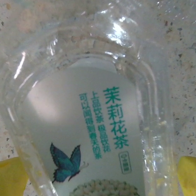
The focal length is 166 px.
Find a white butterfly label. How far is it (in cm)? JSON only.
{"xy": [95, 139], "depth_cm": 4.6}
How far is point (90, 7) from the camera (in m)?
0.09
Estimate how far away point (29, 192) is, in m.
0.13
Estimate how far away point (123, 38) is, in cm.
9.3
